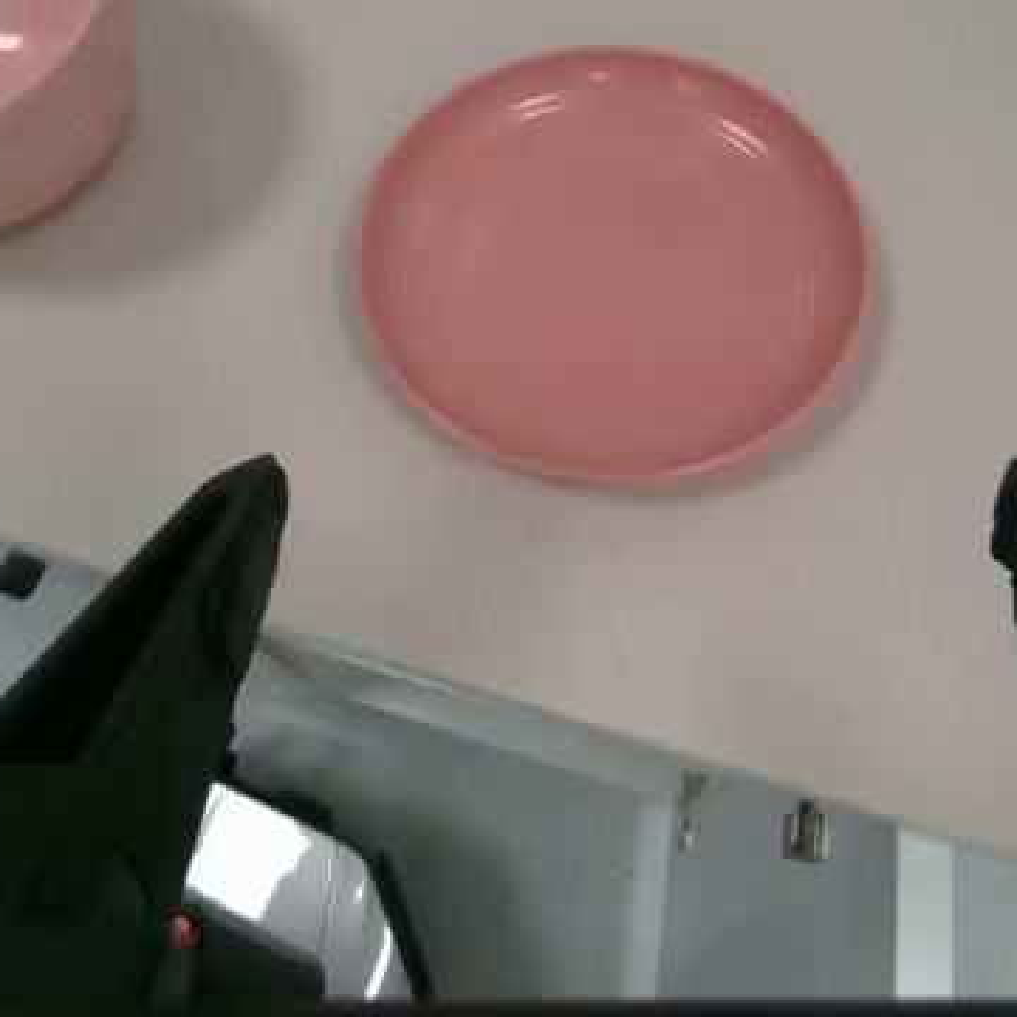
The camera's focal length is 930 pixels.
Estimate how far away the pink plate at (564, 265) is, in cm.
30.9
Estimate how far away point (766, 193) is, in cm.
32.4
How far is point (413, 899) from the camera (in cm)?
97.9
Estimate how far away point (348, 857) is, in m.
0.801
